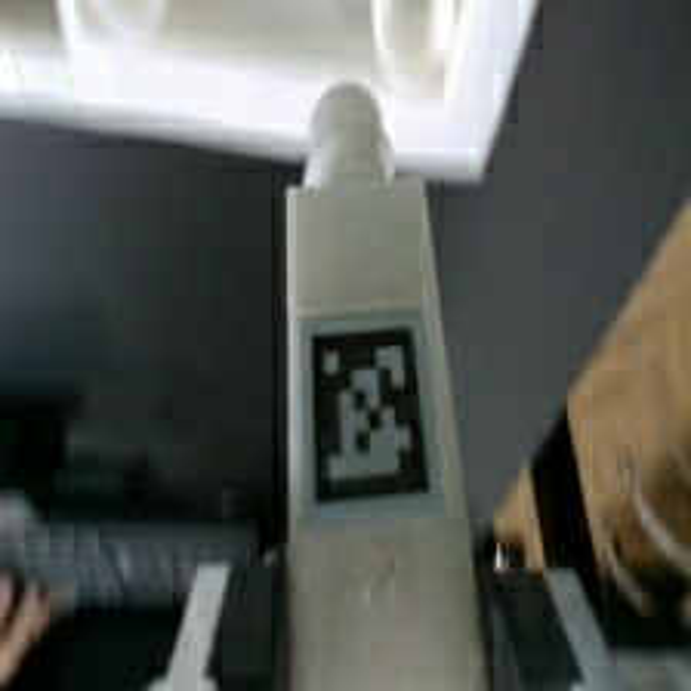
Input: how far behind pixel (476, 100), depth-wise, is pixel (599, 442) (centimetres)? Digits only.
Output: 169.9
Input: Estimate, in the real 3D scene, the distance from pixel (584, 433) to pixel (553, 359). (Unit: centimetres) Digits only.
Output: 167.7
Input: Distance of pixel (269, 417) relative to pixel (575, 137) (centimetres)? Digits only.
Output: 27.2
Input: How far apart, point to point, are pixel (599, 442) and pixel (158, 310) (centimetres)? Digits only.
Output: 195.1
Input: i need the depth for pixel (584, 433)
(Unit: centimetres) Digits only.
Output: 188.6
